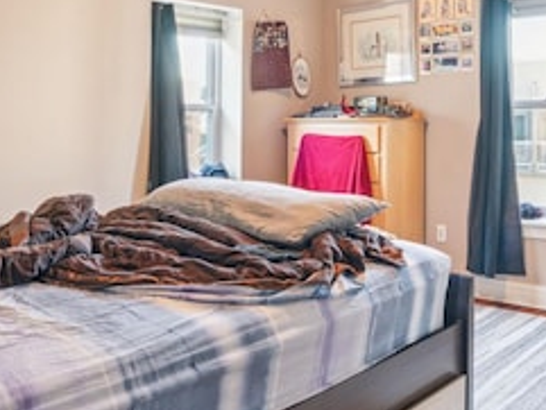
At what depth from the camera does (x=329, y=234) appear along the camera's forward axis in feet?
7.14

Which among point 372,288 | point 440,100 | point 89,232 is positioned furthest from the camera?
point 440,100

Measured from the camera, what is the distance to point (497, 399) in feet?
9.18

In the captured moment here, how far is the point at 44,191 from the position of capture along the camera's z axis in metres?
3.46

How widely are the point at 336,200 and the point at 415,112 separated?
7.45 ft

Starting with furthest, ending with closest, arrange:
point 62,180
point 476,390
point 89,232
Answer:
1. point 62,180
2. point 476,390
3. point 89,232

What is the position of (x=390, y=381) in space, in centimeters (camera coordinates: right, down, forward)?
(38, 54, 202)

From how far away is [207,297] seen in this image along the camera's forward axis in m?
1.79

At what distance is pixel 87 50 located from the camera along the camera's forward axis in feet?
11.4

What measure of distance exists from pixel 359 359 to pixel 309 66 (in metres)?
3.19

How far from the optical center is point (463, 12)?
3.98m

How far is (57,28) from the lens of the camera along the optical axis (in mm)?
3347

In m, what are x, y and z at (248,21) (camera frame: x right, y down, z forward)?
(-0.16, -1.30, 4.28)

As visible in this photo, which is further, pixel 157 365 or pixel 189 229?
pixel 189 229

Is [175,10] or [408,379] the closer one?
[408,379]

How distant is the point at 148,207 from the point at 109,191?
4.31ft

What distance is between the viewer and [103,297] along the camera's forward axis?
1.83 m

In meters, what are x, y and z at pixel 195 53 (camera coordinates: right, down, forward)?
(-0.51, -1.04, 4.20)

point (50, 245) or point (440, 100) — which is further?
point (440, 100)

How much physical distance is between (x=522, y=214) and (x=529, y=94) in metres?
0.80

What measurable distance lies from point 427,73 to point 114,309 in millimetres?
3155

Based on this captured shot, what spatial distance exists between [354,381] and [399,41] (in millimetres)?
3044

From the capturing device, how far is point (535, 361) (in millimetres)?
3155
